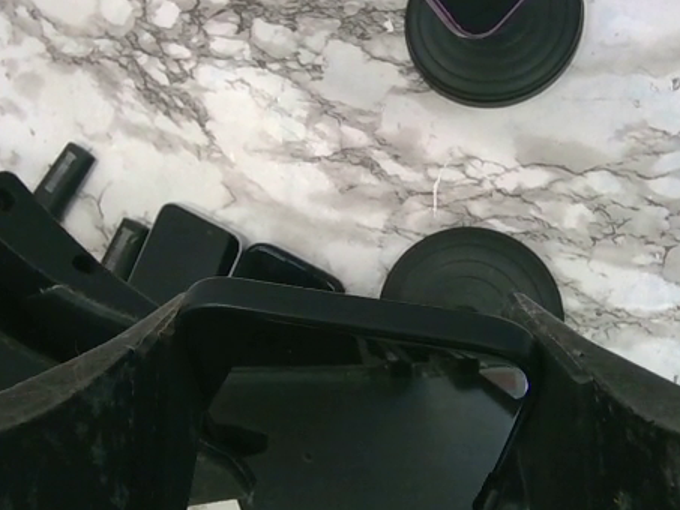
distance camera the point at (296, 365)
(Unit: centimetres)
11.9
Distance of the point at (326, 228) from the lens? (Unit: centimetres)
39.5
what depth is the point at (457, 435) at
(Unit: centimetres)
12.8
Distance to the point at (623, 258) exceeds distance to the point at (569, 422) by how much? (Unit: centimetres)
24.8
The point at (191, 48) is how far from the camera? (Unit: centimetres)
43.2
